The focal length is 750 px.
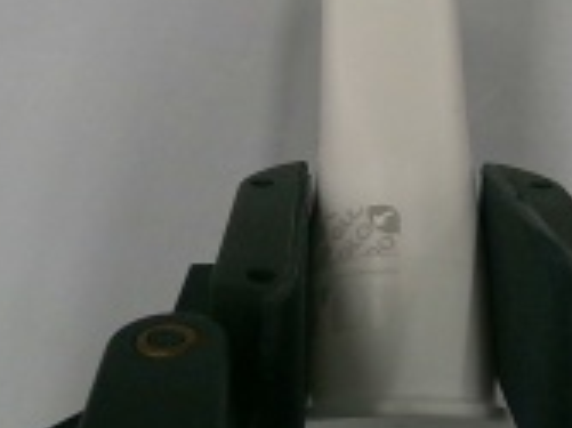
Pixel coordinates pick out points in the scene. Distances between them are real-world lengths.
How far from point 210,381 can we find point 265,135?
9.2 cm

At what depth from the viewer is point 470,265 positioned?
3.57 inches

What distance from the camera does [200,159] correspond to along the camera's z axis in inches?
6.08

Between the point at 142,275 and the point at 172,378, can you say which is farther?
the point at 142,275

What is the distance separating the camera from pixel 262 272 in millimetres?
80

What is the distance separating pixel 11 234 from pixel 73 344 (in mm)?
28

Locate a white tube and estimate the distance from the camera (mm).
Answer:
[395,118], 93 mm

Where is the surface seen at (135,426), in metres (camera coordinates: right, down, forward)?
(-0.012, 0.017, 0.061)

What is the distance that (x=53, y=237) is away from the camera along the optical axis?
0.157m

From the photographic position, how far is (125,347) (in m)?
0.071

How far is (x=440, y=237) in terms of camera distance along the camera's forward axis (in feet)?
0.297

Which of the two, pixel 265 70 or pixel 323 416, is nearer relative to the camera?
pixel 323 416

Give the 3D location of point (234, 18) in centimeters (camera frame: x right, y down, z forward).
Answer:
(-1.1, -4.2, 16.1)

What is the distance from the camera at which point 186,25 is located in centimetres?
16.3

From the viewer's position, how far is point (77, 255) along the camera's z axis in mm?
155

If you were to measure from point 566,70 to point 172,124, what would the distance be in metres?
0.081

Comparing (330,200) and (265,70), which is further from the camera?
(265,70)
